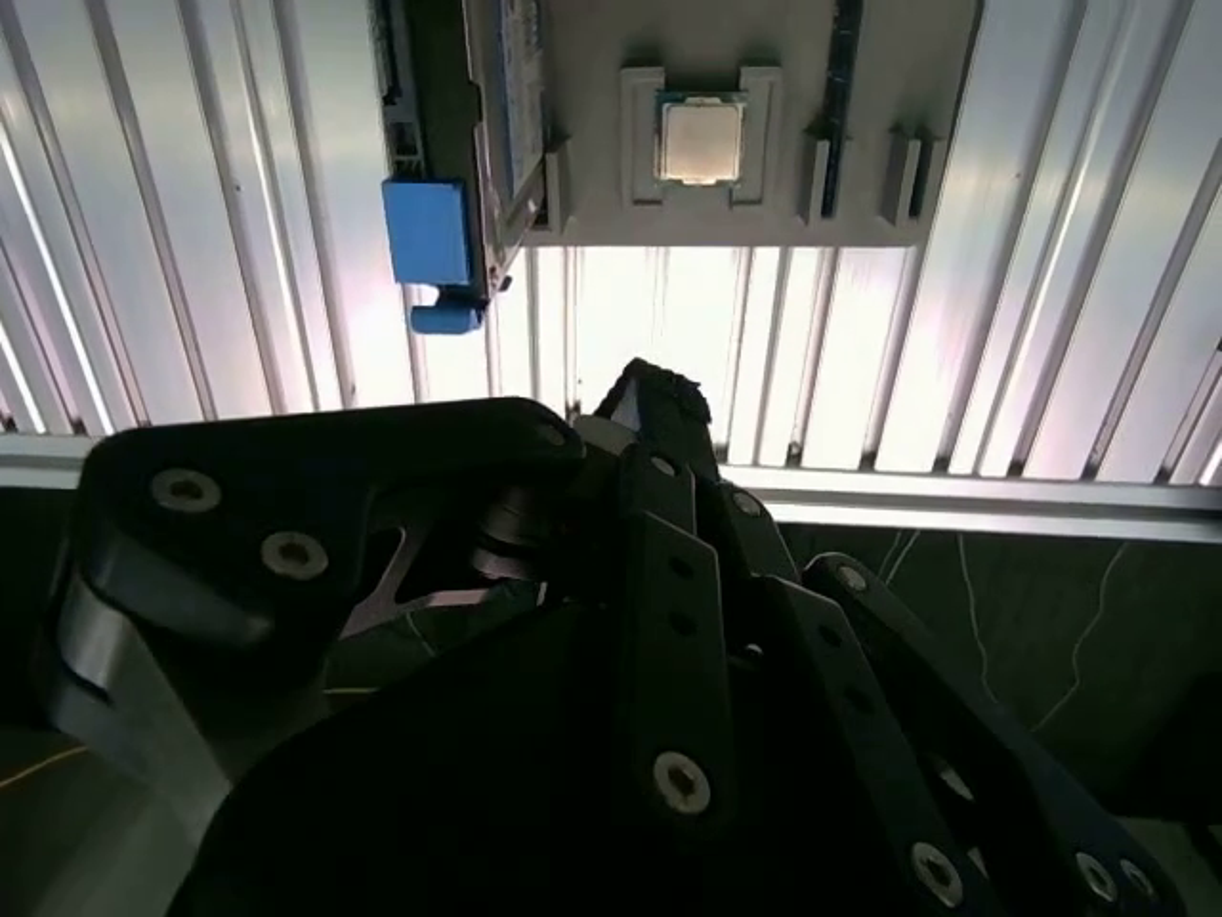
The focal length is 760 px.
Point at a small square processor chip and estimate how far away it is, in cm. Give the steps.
Pixel: (699, 140)
Opposite edges: (699, 185), (703, 99)
Size in pixels = √((703 - 699)² + (185 - 99)²) = 86 px
Actual size ≈ 3.3 cm
Distance = focal length · actual size / size in pixels = 760 · 3.3 / 86 = 29.2 cm
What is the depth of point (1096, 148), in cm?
32.3
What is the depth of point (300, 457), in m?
0.08
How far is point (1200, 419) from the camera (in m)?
0.39
